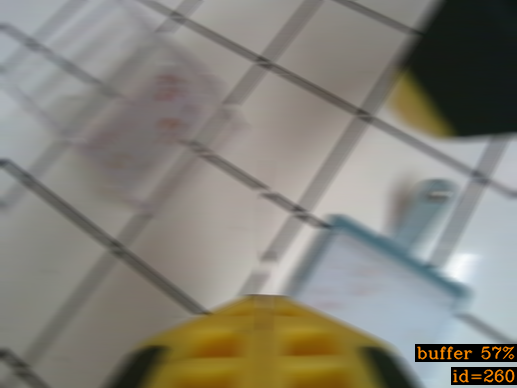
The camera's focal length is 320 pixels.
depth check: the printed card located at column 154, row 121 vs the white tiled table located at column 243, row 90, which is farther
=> The white tiled table
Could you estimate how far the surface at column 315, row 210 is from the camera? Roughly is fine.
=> Approximately 24 centimeters
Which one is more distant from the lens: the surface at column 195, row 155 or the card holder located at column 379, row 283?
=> The surface at column 195, row 155
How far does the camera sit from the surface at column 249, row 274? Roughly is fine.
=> Approximately 23 centimeters
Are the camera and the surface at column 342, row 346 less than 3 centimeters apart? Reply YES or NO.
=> NO
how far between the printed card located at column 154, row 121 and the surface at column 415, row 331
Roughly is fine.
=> Approximately 23 centimeters
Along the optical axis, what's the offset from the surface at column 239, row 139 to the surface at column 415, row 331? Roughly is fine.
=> Approximately -6 centimeters
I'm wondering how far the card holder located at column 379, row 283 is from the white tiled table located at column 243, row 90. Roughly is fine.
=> Approximately 19 centimeters
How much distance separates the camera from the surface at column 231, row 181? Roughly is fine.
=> Approximately 25 centimeters
